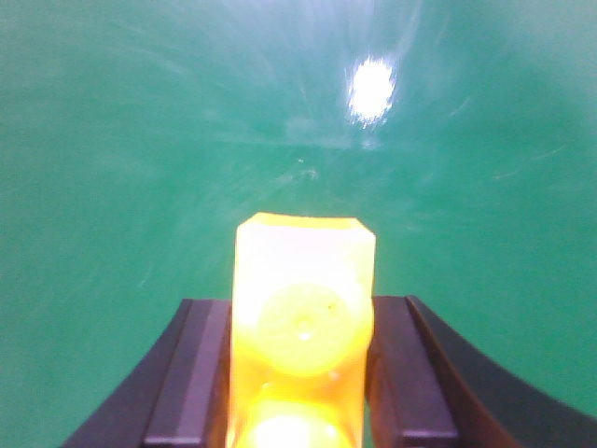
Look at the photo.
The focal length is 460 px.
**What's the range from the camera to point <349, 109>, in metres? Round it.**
0.25 m

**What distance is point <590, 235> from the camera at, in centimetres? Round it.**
23 cm

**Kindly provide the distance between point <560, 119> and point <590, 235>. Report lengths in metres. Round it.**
0.06 m

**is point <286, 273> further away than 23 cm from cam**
no

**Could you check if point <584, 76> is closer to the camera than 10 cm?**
no

